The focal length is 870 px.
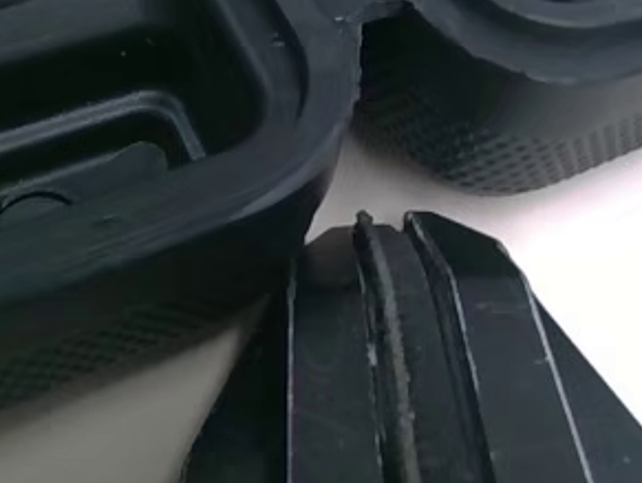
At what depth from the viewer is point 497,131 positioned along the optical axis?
0.09 meters

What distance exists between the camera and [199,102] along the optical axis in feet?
0.30

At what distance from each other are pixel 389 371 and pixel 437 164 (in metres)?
0.04

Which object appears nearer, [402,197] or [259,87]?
[259,87]

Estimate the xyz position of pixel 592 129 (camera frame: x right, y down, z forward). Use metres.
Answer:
(0.030, -0.012, 0.094)

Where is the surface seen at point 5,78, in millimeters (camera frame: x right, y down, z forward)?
(-32, -17, 87)

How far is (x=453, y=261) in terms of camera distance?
7.7 centimetres

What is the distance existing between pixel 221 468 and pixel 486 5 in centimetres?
4.9

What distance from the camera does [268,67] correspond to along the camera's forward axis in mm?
79

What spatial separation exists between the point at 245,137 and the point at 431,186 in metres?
0.04

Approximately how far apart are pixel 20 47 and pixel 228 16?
22 millimetres

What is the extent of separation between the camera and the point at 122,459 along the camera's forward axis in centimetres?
9.1

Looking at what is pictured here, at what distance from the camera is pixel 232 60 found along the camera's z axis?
0.08 m

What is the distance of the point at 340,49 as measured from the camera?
3.09 inches

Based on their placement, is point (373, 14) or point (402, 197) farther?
point (402, 197)

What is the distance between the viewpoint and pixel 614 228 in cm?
10.8

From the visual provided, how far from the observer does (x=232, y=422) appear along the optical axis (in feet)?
0.22

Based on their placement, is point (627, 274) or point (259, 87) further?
point (627, 274)

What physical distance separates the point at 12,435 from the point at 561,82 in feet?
0.21

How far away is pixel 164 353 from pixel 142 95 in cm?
2.9

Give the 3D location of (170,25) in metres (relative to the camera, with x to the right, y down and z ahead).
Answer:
(-0.016, -0.023, 0.090)
